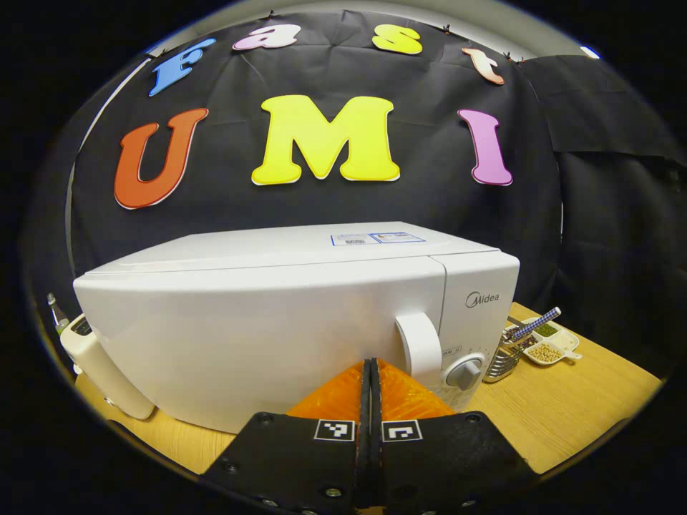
the control knob at (x=465, y=370) distance from viewpoint: 6 inches.
the white microwave at (x=263, y=315) z-depth: 5 inches.
nearer of the surface at (x=532, y=239) and the surface at (x=329, y=320): The surface at (x=329, y=320).
